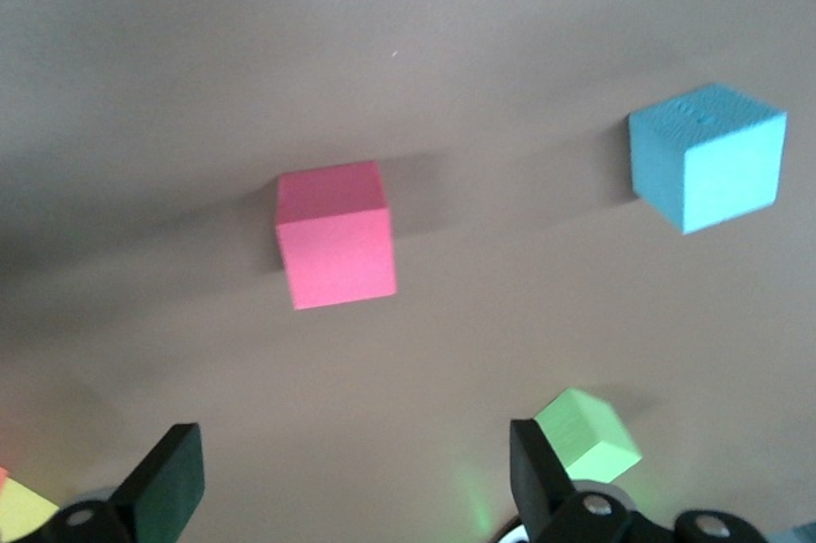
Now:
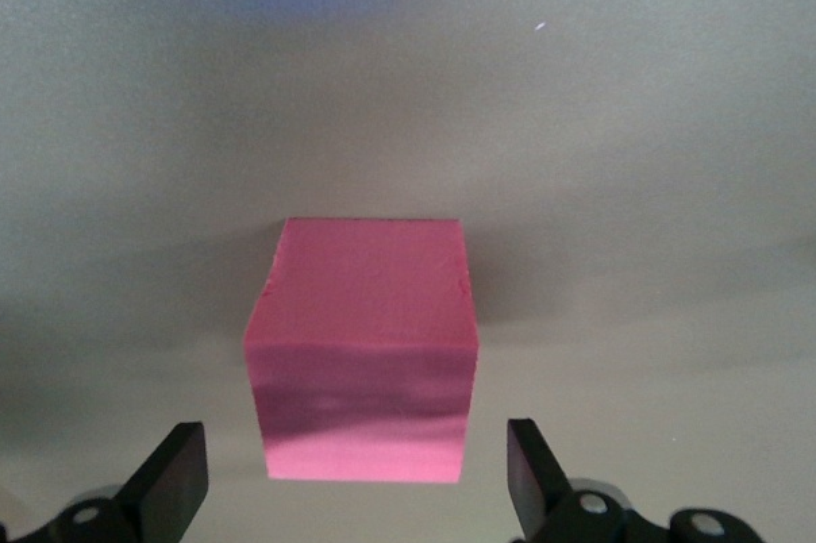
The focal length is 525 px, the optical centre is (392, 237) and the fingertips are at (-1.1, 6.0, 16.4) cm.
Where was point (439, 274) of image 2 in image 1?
[367, 184]
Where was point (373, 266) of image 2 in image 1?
[333, 186]
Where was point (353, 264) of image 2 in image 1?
[322, 187]
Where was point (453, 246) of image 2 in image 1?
[372, 172]
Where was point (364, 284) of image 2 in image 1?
[330, 194]
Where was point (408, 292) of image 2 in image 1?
[353, 193]
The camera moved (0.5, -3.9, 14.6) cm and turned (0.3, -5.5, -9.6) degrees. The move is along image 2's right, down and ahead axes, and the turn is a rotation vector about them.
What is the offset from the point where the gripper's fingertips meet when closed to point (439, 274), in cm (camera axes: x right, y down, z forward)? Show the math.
In image 1: (367, 184)
Lens distortion: small
Corrected for the turn = (367, 184) rotated by (-0.3, 5.5, 9.6) degrees = (426, 188)
Disparity in y = 188 - 274 = -86 px
Pixels from centre = 188 - 237 = -49 px
Depth = (focal length * move down - pixels from centre * move ahead) / disparity = (525 * (-3.9) - (-49) * 14.6) / (-86) = (-2047.5 - (-715.4)) / (-86) = -1332.1 / (-86) = 15.5 cm
Right of the camera = (x - centre x) * depth / focal length = (439 - 392) * 15.5 / 525 = 1.4 cm
Down from the camera = (y - centre y) * depth / focal length = (274 - 237) * 15.5 / 525 = 1.1 cm
From the fingertips = (right, down, depth) - fingertips = (1.4, 1.1, 15.5) - (-1.1, 6.0, 16.4) = (2.5, -4.9, -0.9) cm
Between the fingers? no
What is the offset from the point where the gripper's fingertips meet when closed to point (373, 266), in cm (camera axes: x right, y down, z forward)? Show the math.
In image 1: (333, 186)
Lens distortion: small
Corrected for the turn = (333, 186) rotated by (-0.3, 5.5, 9.6) degrees = (392, 184)
Disparity in y = 184 - 266 = -82 px
Pixels from centre = 184 - 237 = -53 px
Depth = (focal length * move down - pixels from centre * move ahead) / disparity = (525 * (-3.9) - (-53) * 14.6) / (-82) = (-2047.5 - (-773.8)) / (-82) = -1273.7 / (-82) = 15.5 cm
Right of the camera = (x - centre x) * depth / focal length = (373 - 392) * 15.5 / 525 = -0.6 cm
Down from the camera = (y - centre y) * depth / focal length = (266 - 237) * 15.5 / 525 = 0.9 cm
From the fingertips = (right, down, depth) - fingertips = (-0.6, 0.9, 15.5) - (-1.1, 6.0, 16.4) = (0.5, -5.1, -0.9) cm
Between the fingers? no
